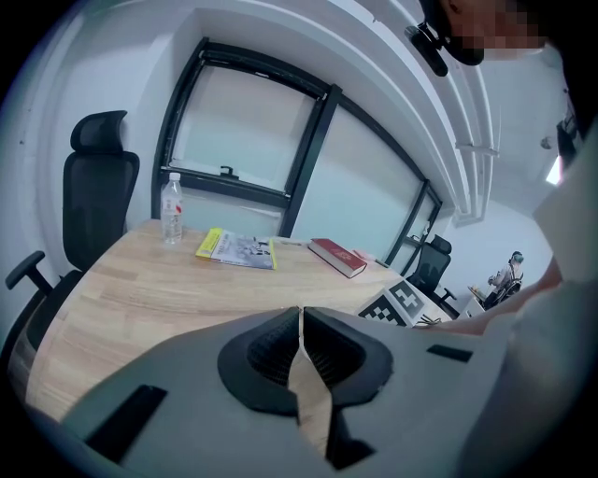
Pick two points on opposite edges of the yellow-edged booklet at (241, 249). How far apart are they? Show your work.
Actual size: about 26.5 cm
Endpoints: (202, 242), (274, 255)
Size in pixels = sqrt((274 - 202)^2 + (255 - 242)^2) = 73 px
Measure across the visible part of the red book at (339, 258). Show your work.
Actual size: about 28.0 cm
Endpoints: (311, 240), (360, 271)
Size in pixels = sqrt((360 - 311)^2 + (271 - 240)^2) = 58 px
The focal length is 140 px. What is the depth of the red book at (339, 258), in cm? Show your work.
Distance from the camera = focal length * actual size / size in pixels = 140 * 28.0 / 58 = 67.6 cm
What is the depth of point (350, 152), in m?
1.04
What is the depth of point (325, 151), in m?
0.97
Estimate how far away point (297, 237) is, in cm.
120.9
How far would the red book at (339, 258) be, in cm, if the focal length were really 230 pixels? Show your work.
Distance from the camera = focal length * actual size / size in pixels = 230 * 28.0 / 58 = 111.0 cm
